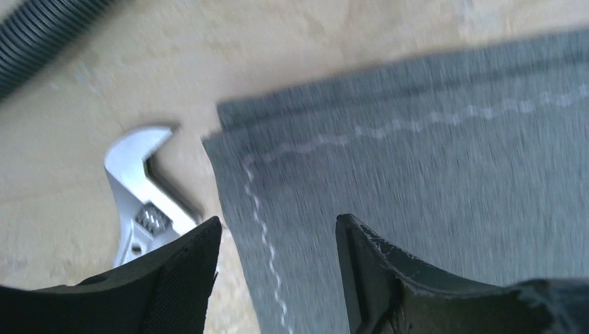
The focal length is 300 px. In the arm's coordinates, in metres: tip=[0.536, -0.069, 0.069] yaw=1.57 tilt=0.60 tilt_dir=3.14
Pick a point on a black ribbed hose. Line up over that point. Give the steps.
Black ribbed hose: at (44, 24)
Spot straight below the gripper: (286, 191)
Gap right in the image ≈ -0.116 m
Gap up in the image ≈ 0.093 m
Image right, in the arm's axes = (cos(yaw), sin(yaw)) = (cos(1.57), sin(1.57)) = (0.001, 1.000)
Image up, in the arm's axes = (-sin(yaw), cos(yaw)) = (-1.000, 0.001)
Move = gap right · image right + gap up · image up = -0.116 · (0.001, 1.000) + 0.093 · (-1.000, 0.001) = (-0.093, -0.116) m
Goal = tip + move = (0.536, -0.069) + (-0.093, -0.116) = (0.443, -0.185) m
Distance to move = √((-0.093)² + (-0.116)²) = 0.149 m
Lined up to begin with (within 0.02 m)? 0.149 ≥ 0.02, so no
